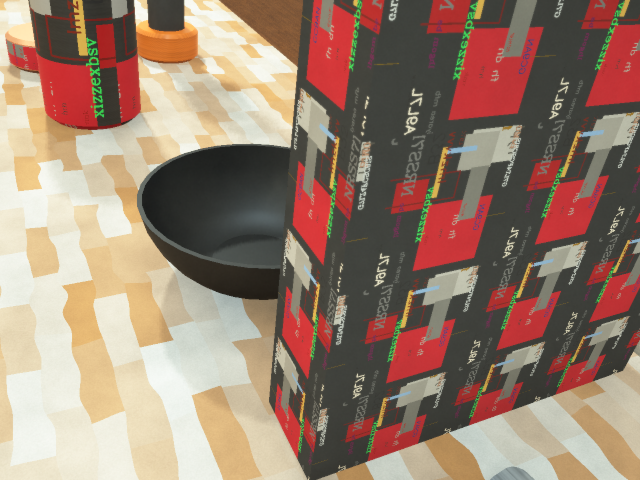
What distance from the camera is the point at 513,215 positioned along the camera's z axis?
24.3cm

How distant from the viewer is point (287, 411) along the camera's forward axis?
0.30 meters

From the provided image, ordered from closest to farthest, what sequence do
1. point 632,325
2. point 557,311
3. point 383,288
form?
point 383,288 < point 557,311 < point 632,325

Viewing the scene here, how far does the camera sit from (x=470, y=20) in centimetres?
18.2

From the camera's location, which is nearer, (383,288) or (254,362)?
(383,288)

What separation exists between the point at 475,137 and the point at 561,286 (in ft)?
0.37

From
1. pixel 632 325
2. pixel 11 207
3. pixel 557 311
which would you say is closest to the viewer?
pixel 557 311

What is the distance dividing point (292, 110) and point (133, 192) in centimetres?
23.4

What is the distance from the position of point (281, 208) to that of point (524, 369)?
8.54 inches

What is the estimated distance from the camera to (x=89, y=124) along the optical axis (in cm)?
56.1

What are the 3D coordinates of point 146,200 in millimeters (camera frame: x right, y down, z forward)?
(-110, -25, 389)

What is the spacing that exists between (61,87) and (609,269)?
46.8 centimetres

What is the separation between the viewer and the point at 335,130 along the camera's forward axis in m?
0.20

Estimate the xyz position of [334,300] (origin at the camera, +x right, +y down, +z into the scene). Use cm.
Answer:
(0.5, 2.3, 22.8)

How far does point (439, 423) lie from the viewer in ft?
1.02

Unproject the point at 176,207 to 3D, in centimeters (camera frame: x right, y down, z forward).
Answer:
(-10.0, -2.3, 42.5)

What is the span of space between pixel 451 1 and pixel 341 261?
0.09m

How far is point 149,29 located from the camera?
0.73 meters

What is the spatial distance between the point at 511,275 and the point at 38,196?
363 millimetres

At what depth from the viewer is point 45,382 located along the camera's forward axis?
320mm

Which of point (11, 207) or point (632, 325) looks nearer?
point (632, 325)

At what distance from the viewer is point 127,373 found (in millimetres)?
331

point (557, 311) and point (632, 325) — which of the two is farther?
point (632, 325)
